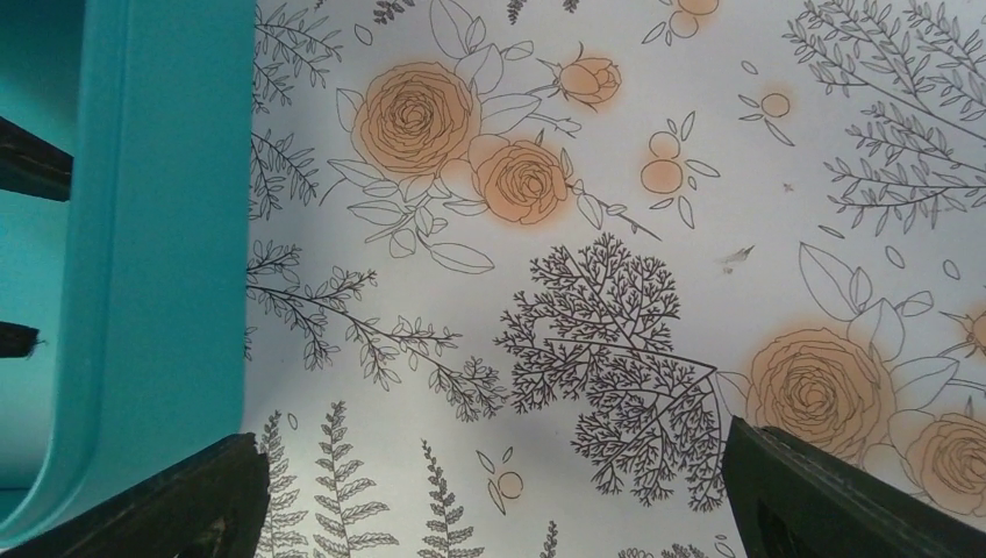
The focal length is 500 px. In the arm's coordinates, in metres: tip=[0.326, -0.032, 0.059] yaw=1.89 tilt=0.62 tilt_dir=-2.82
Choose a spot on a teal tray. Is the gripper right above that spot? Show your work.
Teal tray: pixel (124, 258)
Spot straight below the gripper: (509, 431)
Offset right in the image ≈ -0.082 m
Offset up in the image ≈ 0.041 m
Image right, in the arm's axes = (cos(yaw), sin(yaw)) = (cos(1.89), sin(1.89)) = (-0.314, 0.949)
Image up, in the arm's axes = (-sin(yaw), cos(yaw)) = (-0.949, -0.314)
Move = offset right × image right + offset up × image up = -0.082 × (-0.314, 0.949) + 0.041 × (-0.949, -0.314) = (-0.013, -0.091) m
Goal = tip + move = (0.326, -0.032) + (-0.013, -0.091) = (0.313, -0.123) m
Length of the move = √((-0.013)² + (-0.091)²) = 0.092 m
Lined up (within 0.02 m)? 0.092 ≥ 0.02, so no
